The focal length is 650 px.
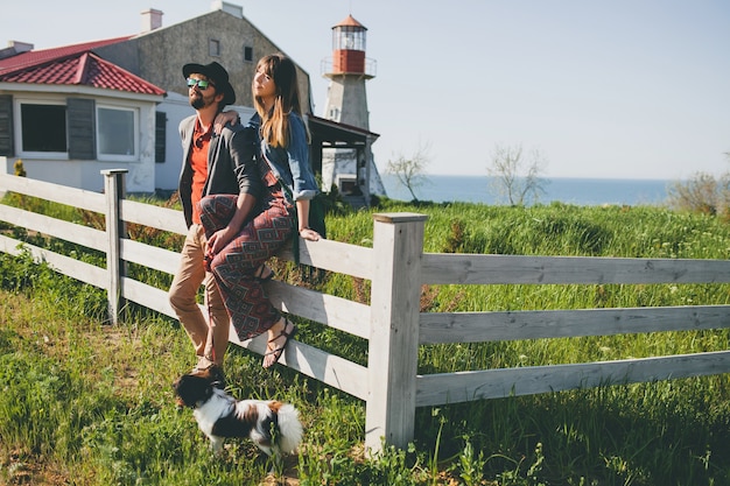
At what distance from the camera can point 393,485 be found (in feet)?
10.5

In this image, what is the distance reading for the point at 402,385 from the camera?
11.5 ft

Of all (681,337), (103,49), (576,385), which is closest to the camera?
(576,385)

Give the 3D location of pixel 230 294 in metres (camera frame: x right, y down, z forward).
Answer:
(-0.84, 0.32, 4.08)

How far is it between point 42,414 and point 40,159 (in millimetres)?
15889

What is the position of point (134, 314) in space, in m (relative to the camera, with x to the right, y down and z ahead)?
(-2.12, 0.65, 5.97)

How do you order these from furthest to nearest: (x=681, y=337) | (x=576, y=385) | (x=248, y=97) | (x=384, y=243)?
(x=248, y=97) → (x=681, y=337) → (x=576, y=385) → (x=384, y=243)

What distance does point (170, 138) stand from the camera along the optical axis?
2439cm

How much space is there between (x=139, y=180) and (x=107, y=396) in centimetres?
1729

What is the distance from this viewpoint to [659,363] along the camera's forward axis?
4.33 metres

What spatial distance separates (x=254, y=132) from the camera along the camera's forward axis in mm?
4145

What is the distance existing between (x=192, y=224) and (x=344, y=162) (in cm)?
3799

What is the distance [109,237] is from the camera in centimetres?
600

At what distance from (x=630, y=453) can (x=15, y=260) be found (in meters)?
6.39

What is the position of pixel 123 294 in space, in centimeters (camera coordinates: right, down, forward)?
(-220, 47, 591)

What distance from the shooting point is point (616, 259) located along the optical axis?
406 centimetres

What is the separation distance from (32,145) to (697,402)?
19.4 m

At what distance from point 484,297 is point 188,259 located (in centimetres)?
287

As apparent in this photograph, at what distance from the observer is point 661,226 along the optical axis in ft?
35.9

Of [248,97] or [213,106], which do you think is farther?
[248,97]

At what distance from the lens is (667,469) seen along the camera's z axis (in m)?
3.61

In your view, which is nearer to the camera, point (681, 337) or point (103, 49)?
point (681, 337)

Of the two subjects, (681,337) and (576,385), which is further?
(681,337)
